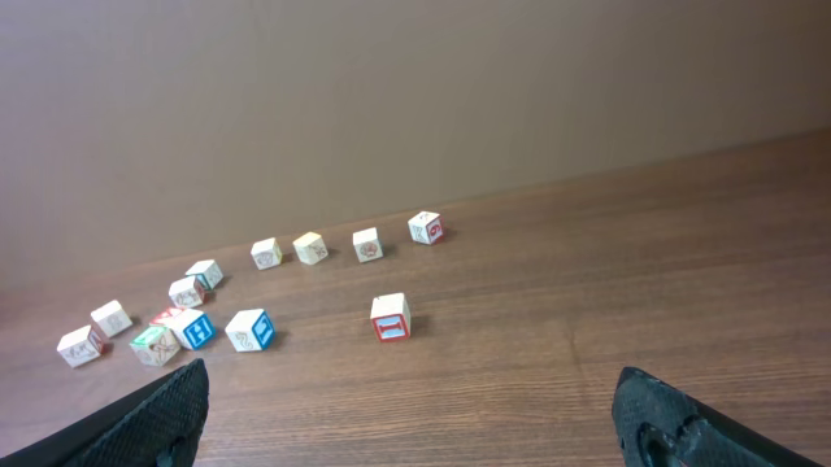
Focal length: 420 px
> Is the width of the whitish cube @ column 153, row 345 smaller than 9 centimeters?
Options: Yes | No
Yes
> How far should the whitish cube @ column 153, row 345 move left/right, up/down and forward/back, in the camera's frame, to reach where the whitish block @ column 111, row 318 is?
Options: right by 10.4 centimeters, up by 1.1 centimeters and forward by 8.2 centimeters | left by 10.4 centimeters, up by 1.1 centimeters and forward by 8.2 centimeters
left by 10.4 centimeters, up by 1.1 centimeters and forward by 8.2 centimeters
